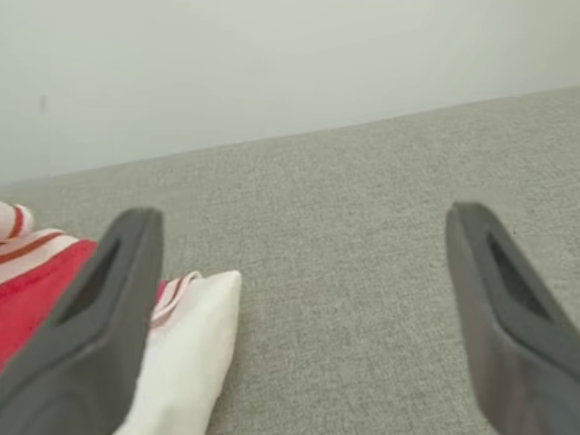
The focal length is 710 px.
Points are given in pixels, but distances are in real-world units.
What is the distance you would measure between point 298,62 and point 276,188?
9.30 inches

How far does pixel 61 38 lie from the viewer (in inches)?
22.25

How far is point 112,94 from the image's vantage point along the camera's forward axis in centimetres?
58.9

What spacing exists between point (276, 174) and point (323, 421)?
0.188m

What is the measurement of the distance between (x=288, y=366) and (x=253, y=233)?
9.6 centimetres

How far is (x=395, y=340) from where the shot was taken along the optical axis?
0.855ft

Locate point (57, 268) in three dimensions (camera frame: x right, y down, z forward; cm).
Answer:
(-9.3, 2.0, 28.9)

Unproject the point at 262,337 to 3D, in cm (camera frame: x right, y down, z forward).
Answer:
(-1.0, 4.6, 27.3)

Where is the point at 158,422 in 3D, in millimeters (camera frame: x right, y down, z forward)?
(-38, 61, 211)

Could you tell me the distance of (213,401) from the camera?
0.754ft

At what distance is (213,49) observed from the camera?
57.7cm

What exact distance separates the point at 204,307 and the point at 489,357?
170 millimetres

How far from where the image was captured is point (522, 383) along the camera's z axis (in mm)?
78

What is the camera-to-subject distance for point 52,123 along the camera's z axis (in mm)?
597

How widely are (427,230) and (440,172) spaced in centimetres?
6.2

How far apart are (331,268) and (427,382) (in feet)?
0.262

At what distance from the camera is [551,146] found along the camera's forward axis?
38.2cm

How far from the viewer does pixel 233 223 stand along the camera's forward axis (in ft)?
1.159
